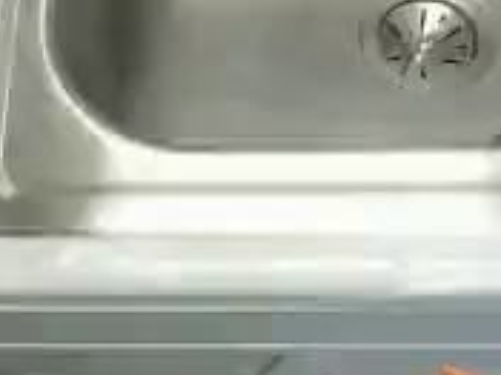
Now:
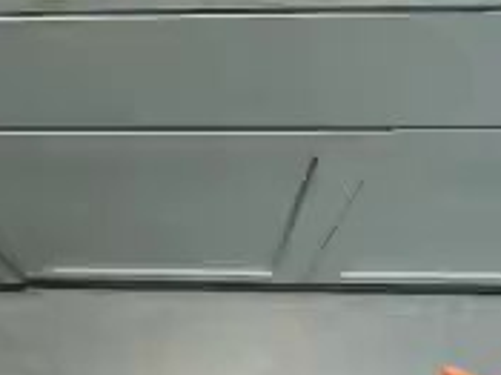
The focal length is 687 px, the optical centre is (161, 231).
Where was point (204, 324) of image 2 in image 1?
out of view
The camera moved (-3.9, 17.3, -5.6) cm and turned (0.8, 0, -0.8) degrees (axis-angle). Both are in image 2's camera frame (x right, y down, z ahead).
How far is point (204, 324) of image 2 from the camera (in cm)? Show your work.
Same point in image 1: out of view, so can't triangulate
Depth by eye ~ 113.9 cm
